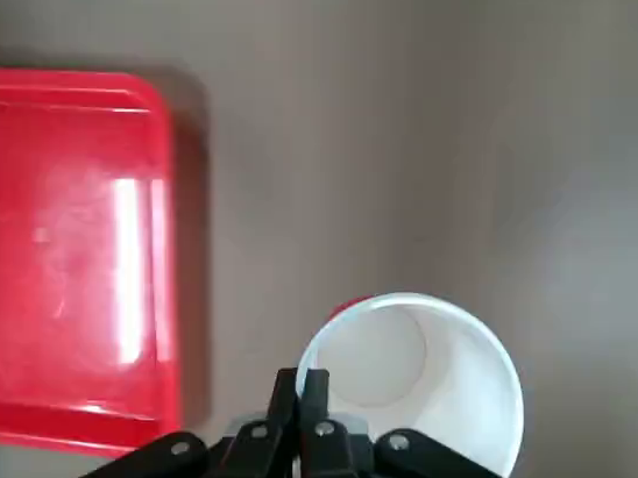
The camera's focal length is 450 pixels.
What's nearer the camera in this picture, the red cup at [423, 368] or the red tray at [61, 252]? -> Closer: the red cup
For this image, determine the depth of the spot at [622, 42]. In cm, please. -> Approximately 30.6 centimeters.
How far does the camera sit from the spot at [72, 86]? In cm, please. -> It's roughly 33.3 centimeters from the lens.
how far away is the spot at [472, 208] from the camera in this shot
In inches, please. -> Estimated at 13.6 inches.
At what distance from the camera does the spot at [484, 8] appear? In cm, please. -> The depth is 31.2 centimeters.
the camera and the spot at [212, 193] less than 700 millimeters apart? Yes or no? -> Yes.
